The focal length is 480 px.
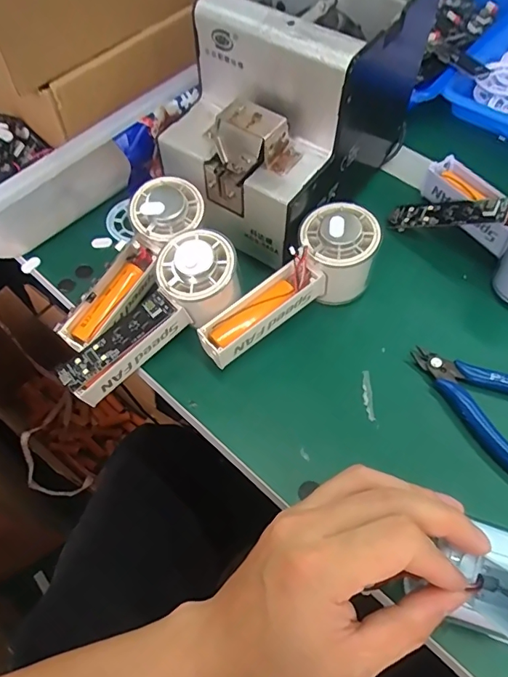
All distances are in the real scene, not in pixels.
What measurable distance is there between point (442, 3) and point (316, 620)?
0.644m

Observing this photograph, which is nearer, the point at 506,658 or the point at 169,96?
the point at 506,658

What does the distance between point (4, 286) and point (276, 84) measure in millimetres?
823

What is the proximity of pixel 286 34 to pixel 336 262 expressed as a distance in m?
0.145

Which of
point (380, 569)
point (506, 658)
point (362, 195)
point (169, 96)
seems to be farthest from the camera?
point (362, 195)

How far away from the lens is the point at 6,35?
30.7cm

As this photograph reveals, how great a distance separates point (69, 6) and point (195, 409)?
28.6cm

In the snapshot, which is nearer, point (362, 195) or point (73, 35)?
point (73, 35)

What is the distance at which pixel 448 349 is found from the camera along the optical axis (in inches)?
14.81

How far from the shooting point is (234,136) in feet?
1.155

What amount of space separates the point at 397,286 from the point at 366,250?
0.062 meters

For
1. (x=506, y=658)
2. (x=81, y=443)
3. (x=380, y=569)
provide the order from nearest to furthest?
(x=380, y=569) < (x=506, y=658) < (x=81, y=443)

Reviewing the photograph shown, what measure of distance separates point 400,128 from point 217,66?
18.1 centimetres

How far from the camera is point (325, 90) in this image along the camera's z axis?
32.7cm

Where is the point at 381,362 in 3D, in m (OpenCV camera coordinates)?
(0.095, 0.020, 0.366)

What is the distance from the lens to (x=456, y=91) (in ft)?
1.714

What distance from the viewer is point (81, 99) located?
37.8cm

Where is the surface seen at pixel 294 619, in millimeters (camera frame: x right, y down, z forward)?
(18, 125, 202)

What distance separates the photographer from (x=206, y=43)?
35.6 cm

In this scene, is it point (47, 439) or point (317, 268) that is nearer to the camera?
point (317, 268)

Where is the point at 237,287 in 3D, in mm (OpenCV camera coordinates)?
(-14, -38, 368)

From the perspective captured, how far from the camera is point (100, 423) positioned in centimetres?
105.1

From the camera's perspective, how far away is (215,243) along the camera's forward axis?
343mm
